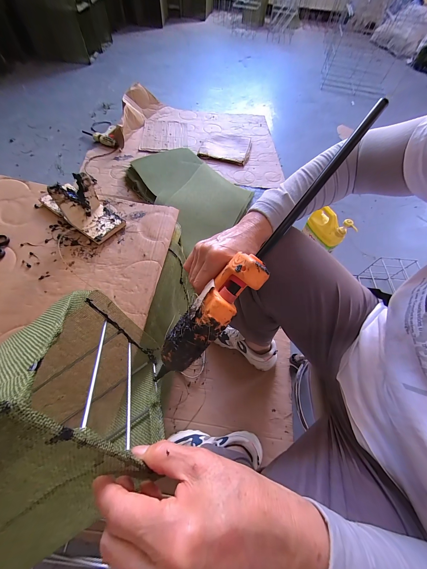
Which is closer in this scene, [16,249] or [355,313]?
[355,313]

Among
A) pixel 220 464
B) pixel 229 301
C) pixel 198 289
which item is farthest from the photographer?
pixel 198 289

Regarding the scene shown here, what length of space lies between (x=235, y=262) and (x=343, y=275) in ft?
0.80

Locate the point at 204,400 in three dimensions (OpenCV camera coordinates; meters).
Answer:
(-0.028, 0.349, 0.630)

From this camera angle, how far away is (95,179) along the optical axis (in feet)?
3.41

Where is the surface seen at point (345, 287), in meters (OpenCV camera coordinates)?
(0.222, 0.006, 0.354)

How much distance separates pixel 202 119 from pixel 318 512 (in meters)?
1.80

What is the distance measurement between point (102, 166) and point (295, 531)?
1.41 metres

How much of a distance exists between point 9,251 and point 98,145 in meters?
1.03

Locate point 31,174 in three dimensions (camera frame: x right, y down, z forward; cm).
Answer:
(-91.6, -55.5, 105.9)

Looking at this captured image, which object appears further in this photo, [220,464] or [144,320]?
[144,320]

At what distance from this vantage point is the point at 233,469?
15.2 centimetres

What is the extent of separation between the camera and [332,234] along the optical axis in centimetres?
74.1

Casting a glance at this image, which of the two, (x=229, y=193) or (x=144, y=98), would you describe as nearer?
(x=229, y=193)

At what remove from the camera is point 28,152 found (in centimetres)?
112.3

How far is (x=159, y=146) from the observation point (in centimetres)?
122.3

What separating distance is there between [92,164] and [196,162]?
1.832ft

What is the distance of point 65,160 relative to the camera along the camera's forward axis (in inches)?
44.38

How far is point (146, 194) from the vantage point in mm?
941

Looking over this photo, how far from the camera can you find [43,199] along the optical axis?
19.16 inches

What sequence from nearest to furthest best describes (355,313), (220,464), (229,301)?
(220,464) → (229,301) → (355,313)

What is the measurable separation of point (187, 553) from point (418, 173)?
1.250ft

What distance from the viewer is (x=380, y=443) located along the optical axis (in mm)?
281
